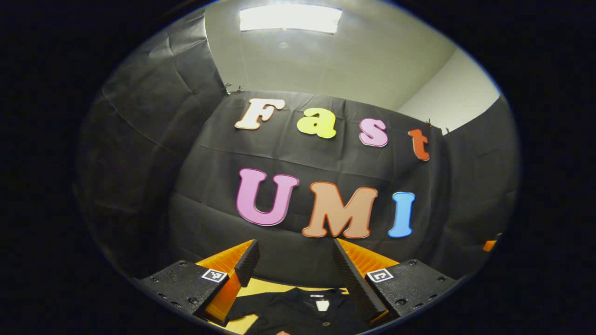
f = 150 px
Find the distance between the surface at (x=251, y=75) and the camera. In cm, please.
136.4cm
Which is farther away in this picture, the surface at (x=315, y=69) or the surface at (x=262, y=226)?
the surface at (x=315, y=69)
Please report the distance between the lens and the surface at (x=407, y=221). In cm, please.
53.4cm
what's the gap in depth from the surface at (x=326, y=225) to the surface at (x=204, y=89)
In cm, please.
8.7cm
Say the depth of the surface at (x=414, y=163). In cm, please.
60.2cm
